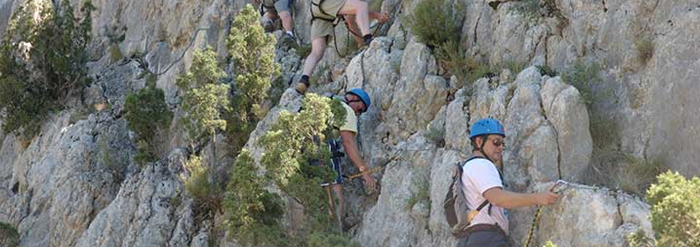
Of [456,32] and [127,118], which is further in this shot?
[127,118]

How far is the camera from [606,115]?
10.0 m

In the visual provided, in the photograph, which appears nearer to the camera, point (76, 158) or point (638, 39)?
point (638, 39)

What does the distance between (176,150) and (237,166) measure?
13.0 ft

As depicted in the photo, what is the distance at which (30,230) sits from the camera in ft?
57.3

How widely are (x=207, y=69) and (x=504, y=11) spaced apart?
17.5 ft

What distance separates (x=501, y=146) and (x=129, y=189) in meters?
8.08

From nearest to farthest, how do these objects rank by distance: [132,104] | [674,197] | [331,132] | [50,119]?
[674,197] < [331,132] < [132,104] < [50,119]

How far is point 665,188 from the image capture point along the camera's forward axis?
6480mm

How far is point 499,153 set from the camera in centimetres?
913

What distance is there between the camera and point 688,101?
928 centimetres

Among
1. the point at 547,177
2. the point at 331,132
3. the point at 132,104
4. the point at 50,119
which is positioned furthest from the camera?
the point at 50,119

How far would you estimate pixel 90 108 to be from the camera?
19672 mm

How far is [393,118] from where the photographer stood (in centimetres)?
1270

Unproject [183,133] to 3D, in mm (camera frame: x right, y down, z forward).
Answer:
(-3069, 189, 16219)

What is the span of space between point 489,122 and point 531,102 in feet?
3.64

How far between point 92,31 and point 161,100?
7621 mm

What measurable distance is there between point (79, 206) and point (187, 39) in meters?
5.22

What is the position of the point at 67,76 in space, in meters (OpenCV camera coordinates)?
(-6.42, -1.08, 20.05)

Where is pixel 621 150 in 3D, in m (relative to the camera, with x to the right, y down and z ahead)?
(2.97, 0.29, 9.66)

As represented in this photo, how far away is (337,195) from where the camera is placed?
462 inches

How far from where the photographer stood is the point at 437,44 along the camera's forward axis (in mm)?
12695
